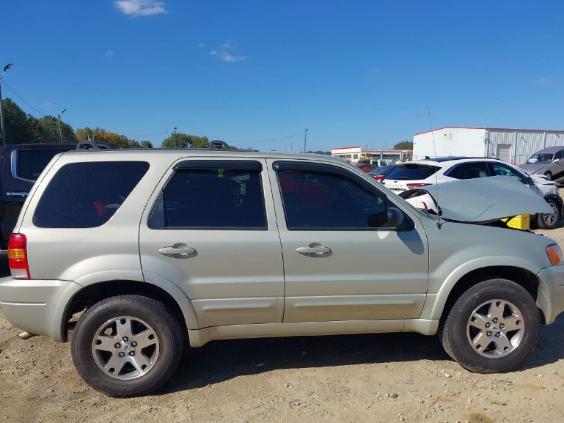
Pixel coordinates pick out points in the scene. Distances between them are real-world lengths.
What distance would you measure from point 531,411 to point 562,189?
21.4 meters

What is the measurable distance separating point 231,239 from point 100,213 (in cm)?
101

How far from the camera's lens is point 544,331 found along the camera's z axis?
15.0ft

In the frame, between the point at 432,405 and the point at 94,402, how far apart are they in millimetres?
2529

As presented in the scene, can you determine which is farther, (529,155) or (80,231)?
(529,155)

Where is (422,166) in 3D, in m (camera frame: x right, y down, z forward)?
(3.37, -1.07, 10.54)

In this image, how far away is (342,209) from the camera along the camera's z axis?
361cm

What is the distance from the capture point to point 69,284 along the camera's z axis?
322 centimetres

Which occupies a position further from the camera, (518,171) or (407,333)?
(518,171)

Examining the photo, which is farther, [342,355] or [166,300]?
[342,355]

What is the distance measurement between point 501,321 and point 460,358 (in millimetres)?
451

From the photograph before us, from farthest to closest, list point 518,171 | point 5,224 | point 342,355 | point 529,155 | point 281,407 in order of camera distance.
point 529,155, point 518,171, point 5,224, point 342,355, point 281,407

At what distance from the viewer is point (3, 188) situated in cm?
628

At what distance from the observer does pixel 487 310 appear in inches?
144

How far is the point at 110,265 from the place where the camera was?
3.22 meters

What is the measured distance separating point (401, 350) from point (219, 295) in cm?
193

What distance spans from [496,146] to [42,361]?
38521mm

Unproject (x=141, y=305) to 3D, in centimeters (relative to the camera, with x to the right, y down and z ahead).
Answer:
(-105, 70, 328)

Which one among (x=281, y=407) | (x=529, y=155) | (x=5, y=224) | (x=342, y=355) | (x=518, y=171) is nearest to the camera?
(x=281, y=407)

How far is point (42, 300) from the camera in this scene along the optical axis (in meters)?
3.23

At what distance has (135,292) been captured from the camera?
3.41 metres

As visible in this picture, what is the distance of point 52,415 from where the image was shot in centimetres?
314

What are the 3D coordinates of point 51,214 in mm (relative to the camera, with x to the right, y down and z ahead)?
(-1728, 22, 3301)
